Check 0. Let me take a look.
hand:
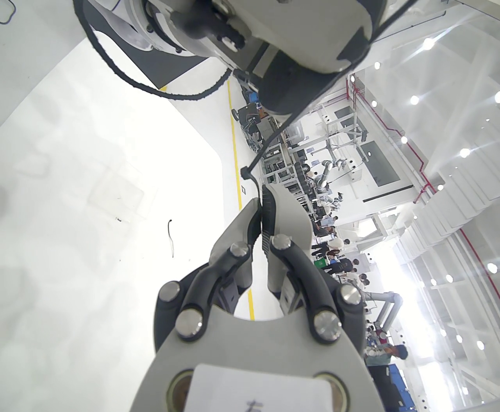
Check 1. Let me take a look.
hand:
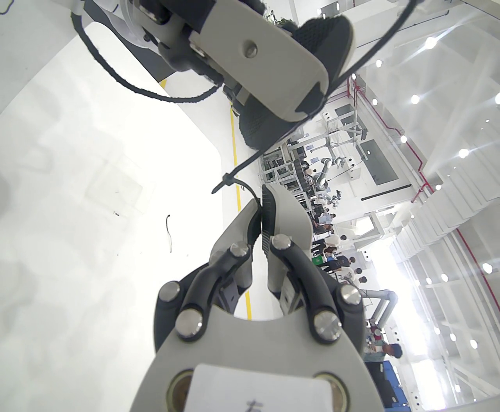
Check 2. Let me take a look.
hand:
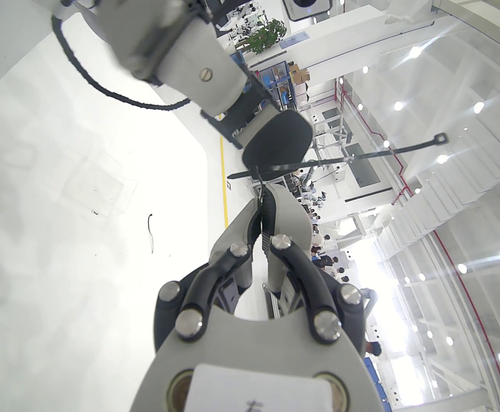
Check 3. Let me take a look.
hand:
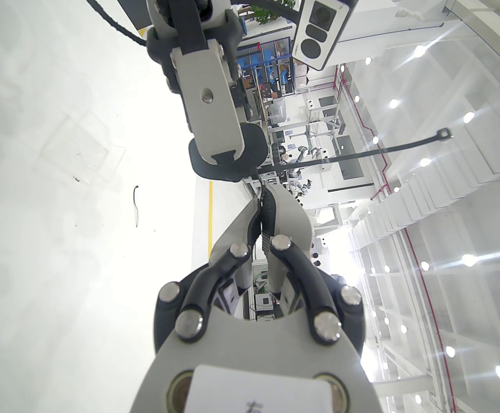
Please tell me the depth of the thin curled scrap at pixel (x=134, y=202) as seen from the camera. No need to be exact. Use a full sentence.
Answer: The distance from the camera to the thin curled scrap at pixel (x=134, y=202) comes out to 42 cm.
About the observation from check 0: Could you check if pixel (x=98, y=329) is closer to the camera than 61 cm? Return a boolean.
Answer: true
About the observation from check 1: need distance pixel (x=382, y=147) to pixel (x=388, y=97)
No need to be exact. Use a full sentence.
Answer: The 3D distance between pixel (x=382, y=147) and pixel (x=388, y=97) comes to 145 cm.
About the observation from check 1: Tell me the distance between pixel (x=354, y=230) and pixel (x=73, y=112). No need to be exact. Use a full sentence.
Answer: Taking depth into account, pixel (x=354, y=230) and pixel (x=73, y=112) are 657 cm apart.
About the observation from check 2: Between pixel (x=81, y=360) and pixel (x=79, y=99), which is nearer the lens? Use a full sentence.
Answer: Looking at pixel (x=79, y=99) and pixel (x=81, y=360), the camera sits closer to pixel (x=81, y=360).
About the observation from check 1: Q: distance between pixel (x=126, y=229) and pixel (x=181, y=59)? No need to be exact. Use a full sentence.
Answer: A string stretched from pixel (x=126, y=229) to pixel (x=181, y=59) would measure 38 cm.
